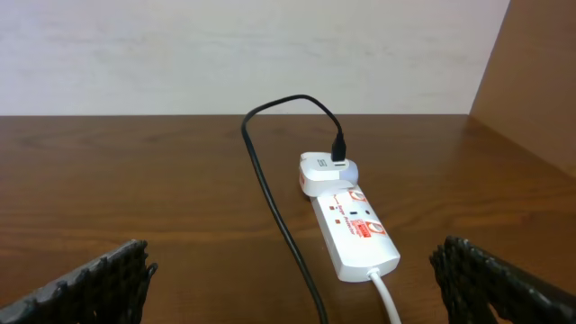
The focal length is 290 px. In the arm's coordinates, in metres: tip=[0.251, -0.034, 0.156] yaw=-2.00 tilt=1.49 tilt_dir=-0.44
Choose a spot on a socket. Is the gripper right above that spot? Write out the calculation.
Socket: pixel (355, 229)
Going straight down, the gripper lands: below the picture
Error right in the picture ≈ 0.077 m
Error up in the picture ≈ 0.165 m
Picture right, in the arm's axes = (cos(yaw), sin(yaw)) = (cos(-2.00), sin(-2.00)) = (-0.416, -0.909)
Picture up, in the arm's axes = (-sin(yaw), cos(yaw)) = (0.909, -0.416)
Move = error right · picture right + error up · picture up = 0.077 · (-0.416, -0.909) + 0.165 · (0.909, -0.416) = (0.118, -0.139) m
Target = tip + move = (0.251, -0.034) + (0.118, -0.139) = (0.369, -0.173) m
Distance to move = √(0.118² + (-0.139)²) = 0.182 m
Lined up (within 0.02 m)? 0.182 ≥ 0.02, so no
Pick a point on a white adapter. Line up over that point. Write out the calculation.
White adapter: pixel (323, 169)
Going straight down, the gripper lands: below the picture
Error right in the picture ≈ 0.048 m
Error up in the picture ≈ 0.230 m
Picture right, in the arm's axes = (cos(yaw), sin(yaw)) = (cos(-2.00), sin(-2.00)) = (-0.416, -0.909)
Picture up, in the arm's axes = (-sin(yaw), cos(yaw)) = (0.909, -0.416)
Move = error right · picture right + error up · picture up = 0.048 · (-0.416, -0.909) + 0.230 · (0.909, -0.416) = (0.189, -0.139) m
Target = tip + move = (0.251, -0.034) + (0.189, -0.139) = (0.440, -0.173) m
Distance to move = √(0.189² + (-0.139)²) = 0.235 m
Lined up before moving (within 0.02 m)? 0.235 ≥ 0.02, so no
